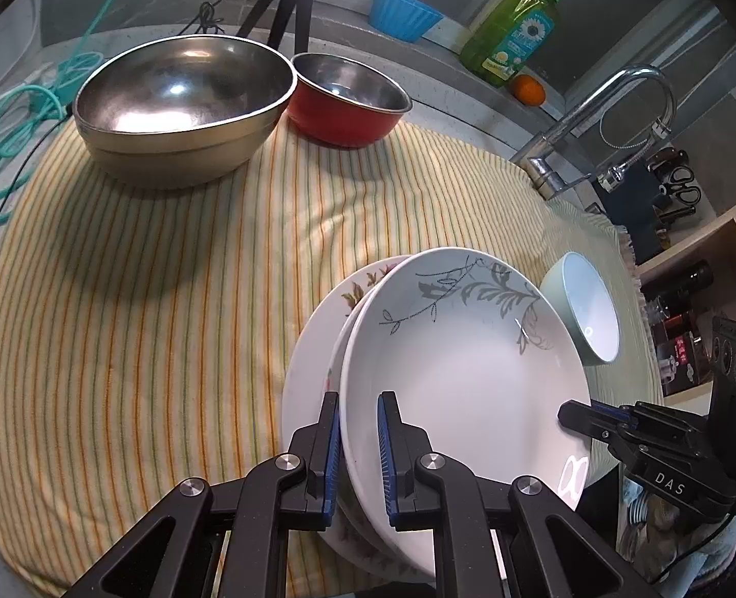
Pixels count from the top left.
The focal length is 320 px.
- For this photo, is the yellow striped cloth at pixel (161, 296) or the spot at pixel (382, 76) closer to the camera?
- The yellow striped cloth at pixel (161, 296).
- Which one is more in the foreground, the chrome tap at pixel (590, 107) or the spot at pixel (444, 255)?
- The spot at pixel (444, 255).
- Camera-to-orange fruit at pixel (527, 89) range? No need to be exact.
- 0.43 metres.
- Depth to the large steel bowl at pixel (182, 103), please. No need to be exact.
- 0.17 metres.
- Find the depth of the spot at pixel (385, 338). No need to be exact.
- 0.15 metres.
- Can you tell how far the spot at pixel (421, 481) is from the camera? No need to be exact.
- 0.07 metres.
